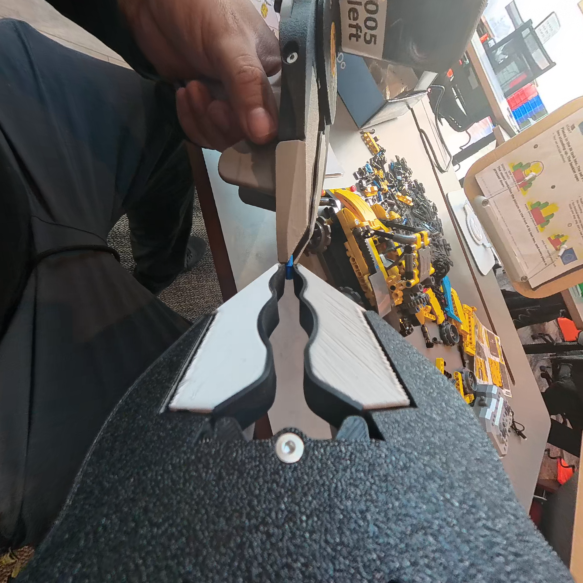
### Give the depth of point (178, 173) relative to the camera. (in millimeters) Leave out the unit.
427

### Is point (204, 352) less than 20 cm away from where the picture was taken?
Yes.

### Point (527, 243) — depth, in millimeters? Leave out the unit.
510

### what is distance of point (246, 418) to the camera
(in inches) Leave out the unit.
2.7

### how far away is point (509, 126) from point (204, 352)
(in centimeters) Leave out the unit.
223.4

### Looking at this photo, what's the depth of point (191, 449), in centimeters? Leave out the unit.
5.1

